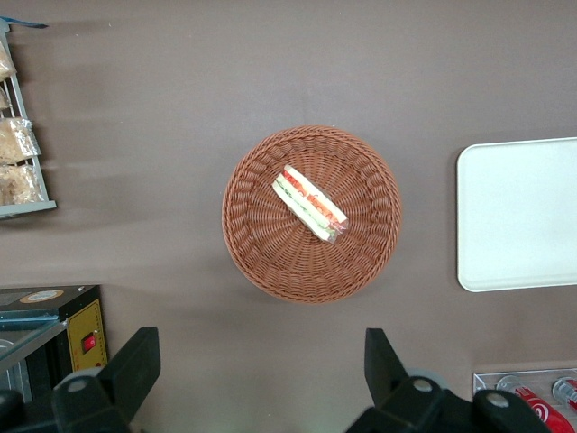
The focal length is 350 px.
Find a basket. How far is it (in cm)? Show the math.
Location: (261, 262)
Opposite edges: (222, 214), (400, 214)
Apparent span = 400 - 222 = 178 px
True span ≈ 29.0 cm
Depth = focal length × true span / apparent span = 350 × 29.0 / 178 = 57.0 cm
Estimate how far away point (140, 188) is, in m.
0.616
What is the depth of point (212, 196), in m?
0.618
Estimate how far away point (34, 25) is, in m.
0.576
